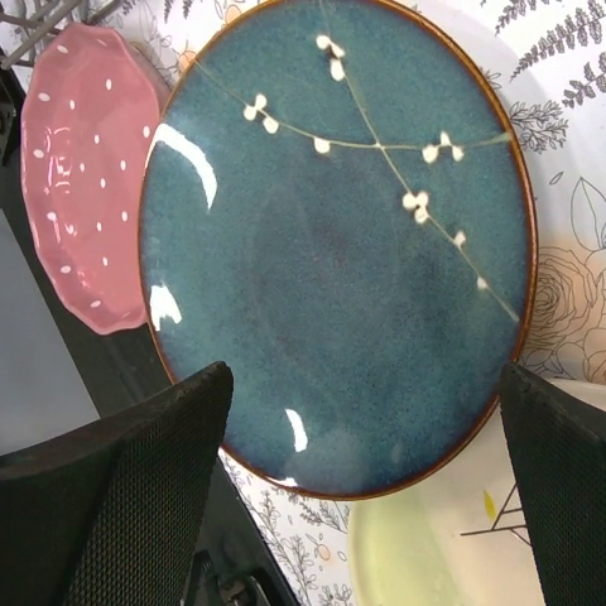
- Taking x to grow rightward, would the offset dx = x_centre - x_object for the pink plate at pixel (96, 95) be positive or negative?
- positive
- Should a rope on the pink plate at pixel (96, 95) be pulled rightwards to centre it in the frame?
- yes
